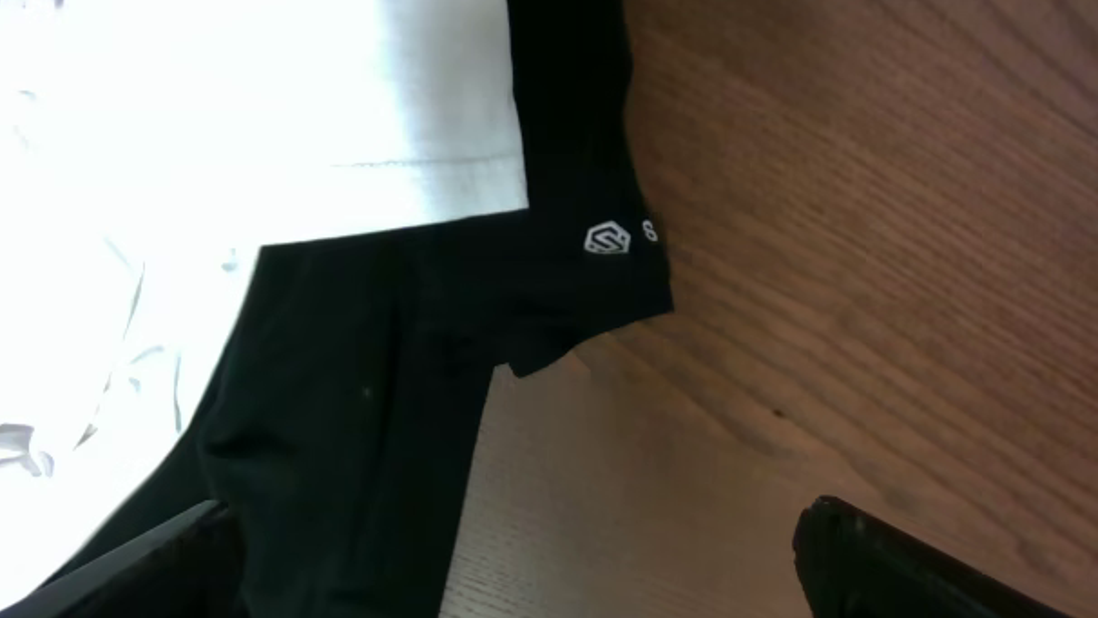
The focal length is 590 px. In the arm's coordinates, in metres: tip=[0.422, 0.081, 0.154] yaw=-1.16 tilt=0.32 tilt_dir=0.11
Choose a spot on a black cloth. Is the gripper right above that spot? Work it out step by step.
Black cloth: pixel (327, 441)
Spot straight below the gripper: (486, 354)
Offset right in the image ~ -0.064 m
Offset up in the image ~ -0.037 m
Image right, in the arm's axes = (cos(yaw), sin(yaw)) = (cos(-1.16), sin(-1.16)) = (0.399, -0.917)
Image up, in the arm's axes = (-sin(yaw), cos(yaw)) = (0.917, 0.399)
Move = offset right * image right + offset up * image up = -0.064 * (0.399, -0.917) + (-0.037) * (0.917, 0.399) = (-0.059, 0.044) m
Target = tip + move = (0.422, 0.081) + (-0.059, 0.044) = (0.363, 0.125) m
Length of the move = sqrt((-0.059)**2 + 0.044**2) = 0.074 m
Lined up (within 0.02 m)? 0.074 >= 0.02, so no
